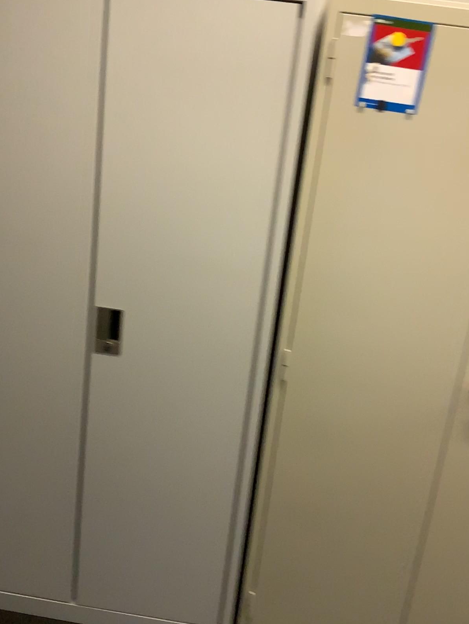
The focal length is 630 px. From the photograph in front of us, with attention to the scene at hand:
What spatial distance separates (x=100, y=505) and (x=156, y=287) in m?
0.70

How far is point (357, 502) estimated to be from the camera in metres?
1.84

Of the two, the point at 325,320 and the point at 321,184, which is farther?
the point at 325,320

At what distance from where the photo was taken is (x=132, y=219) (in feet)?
5.35

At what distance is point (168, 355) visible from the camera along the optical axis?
68.1 inches

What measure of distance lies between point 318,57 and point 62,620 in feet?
6.01

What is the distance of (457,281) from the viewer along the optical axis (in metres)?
1.62

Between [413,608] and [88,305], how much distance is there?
4.34 ft

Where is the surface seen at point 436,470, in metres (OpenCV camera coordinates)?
(0.57, 0.44, 1.78)

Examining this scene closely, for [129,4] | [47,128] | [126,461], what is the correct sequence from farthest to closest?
[126,461] > [47,128] > [129,4]

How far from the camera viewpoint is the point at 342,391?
1.74m

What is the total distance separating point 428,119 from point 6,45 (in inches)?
41.5

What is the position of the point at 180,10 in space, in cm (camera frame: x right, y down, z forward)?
(-13, -71, 146)

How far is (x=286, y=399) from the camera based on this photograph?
1758 mm

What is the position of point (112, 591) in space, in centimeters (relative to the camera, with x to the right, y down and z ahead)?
(-38, 86, 199)

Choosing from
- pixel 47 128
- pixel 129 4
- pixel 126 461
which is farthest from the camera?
pixel 126 461

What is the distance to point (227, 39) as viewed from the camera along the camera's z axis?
1.47 m

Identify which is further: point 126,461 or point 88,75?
point 126,461

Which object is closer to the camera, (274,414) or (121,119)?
(121,119)

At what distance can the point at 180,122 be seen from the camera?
1.54m

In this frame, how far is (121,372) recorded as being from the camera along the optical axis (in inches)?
69.4

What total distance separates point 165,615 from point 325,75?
5.40 feet

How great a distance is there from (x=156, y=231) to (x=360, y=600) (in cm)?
126
